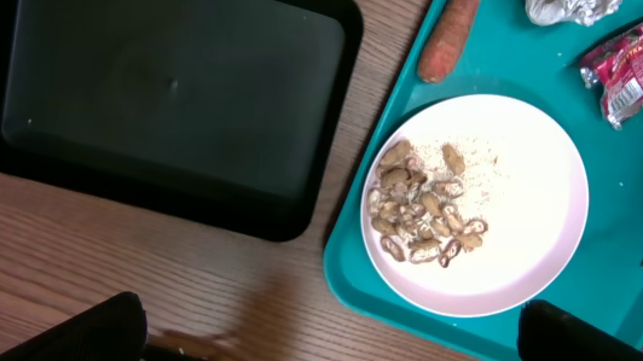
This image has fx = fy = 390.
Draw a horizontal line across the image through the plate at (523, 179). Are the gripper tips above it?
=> no
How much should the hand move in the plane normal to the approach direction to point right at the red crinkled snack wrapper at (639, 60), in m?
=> right by 0.232 m and up by 0.022 m
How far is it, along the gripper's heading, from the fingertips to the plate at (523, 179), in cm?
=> 22.2 cm
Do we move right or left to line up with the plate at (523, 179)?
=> right
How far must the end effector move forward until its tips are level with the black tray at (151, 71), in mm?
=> 239 mm
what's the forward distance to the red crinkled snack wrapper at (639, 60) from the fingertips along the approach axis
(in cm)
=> 23.2 cm
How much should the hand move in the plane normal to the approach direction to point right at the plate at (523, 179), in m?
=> right by 0.159 m and down by 0.074 m
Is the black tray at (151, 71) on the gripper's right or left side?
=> left
